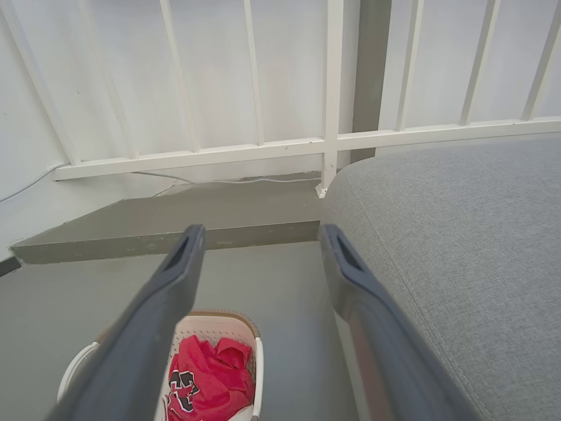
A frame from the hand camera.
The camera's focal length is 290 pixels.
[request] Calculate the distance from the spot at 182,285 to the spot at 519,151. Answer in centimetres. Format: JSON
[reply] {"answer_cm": 55.1}
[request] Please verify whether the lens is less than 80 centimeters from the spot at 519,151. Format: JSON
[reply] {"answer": true}
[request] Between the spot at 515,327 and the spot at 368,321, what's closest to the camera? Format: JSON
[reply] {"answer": "spot at 368,321"}
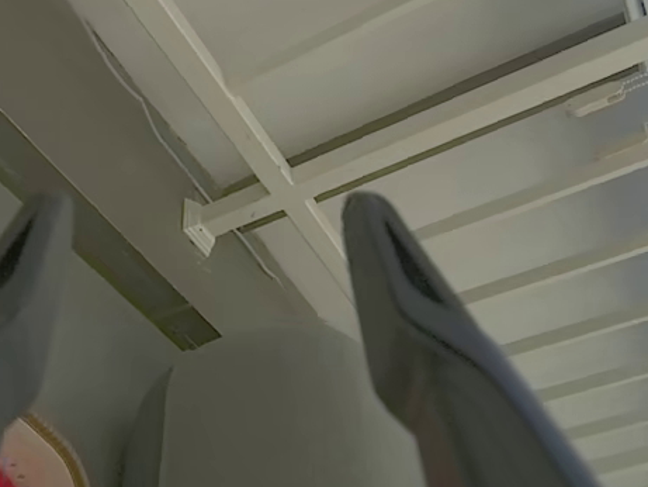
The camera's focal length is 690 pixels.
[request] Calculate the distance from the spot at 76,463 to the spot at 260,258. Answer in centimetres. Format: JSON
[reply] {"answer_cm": 79.6}
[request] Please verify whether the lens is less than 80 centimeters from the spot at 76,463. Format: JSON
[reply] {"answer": true}
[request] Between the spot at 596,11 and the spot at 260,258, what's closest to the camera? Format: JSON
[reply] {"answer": "spot at 596,11"}
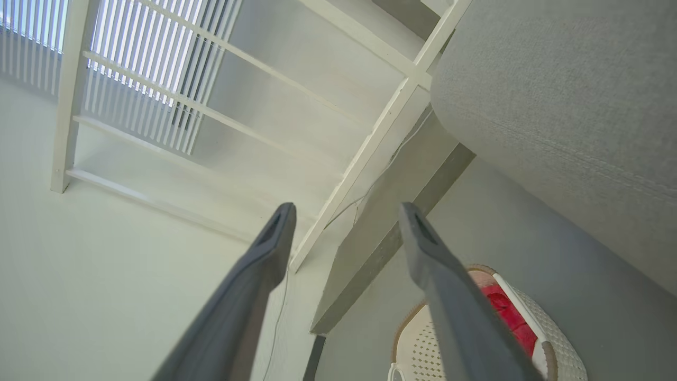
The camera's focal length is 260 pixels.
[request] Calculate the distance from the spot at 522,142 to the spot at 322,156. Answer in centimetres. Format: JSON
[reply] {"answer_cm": 88.8}
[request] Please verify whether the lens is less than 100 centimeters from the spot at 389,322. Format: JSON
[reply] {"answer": true}
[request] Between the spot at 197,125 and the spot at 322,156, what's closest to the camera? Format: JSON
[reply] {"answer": "spot at 197,125"}
